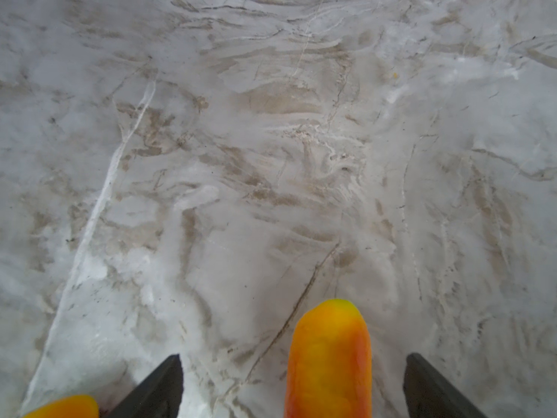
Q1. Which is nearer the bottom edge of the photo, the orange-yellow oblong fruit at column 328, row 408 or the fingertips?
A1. The orange-yellow oblong fruit at column 328, row 408

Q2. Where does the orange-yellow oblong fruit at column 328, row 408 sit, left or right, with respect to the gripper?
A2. Right

